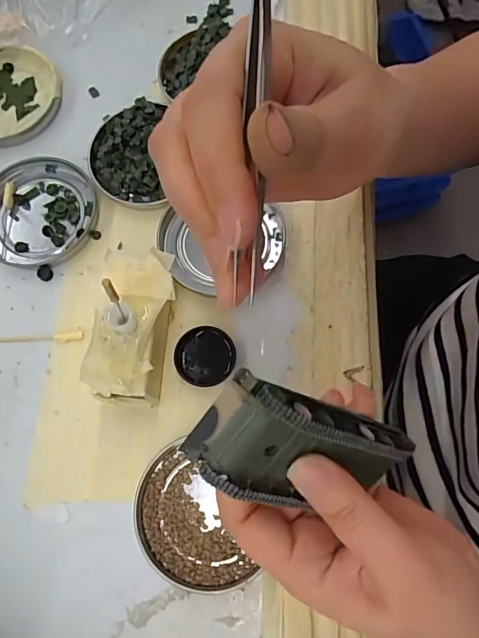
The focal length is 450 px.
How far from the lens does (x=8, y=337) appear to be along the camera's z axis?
28.7cm

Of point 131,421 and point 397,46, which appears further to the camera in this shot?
point 397,46

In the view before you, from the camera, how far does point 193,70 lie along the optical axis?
32.9 centimetres

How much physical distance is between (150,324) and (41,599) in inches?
6.32

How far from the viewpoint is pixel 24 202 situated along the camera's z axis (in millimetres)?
316

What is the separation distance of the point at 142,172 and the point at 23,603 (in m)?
0.263

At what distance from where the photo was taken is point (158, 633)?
0.232 m

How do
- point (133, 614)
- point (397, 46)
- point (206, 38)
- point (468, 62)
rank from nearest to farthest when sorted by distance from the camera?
point (133, 614) < point (468, 62) < point (206, 38) < point (397, 46)

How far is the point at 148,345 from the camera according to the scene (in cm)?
24.7

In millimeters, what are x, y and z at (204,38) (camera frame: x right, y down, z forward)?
(-24, -197, 327)

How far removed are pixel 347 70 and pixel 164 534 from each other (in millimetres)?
234

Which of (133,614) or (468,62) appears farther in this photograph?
(468,62)

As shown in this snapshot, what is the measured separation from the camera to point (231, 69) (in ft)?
0.445

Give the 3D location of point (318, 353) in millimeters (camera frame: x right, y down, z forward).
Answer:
(47, 21, 273)

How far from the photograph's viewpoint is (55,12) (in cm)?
35.3

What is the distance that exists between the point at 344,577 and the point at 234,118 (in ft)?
0.576

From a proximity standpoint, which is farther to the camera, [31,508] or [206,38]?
[206,38]

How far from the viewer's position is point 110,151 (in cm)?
30.7

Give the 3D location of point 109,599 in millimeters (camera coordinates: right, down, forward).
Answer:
(-70, 150, 239)

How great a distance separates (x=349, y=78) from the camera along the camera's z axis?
16.4 cm

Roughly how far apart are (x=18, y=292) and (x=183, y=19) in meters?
0.242

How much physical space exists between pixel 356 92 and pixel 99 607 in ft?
0.890

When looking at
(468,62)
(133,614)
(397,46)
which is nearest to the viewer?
(133,614)
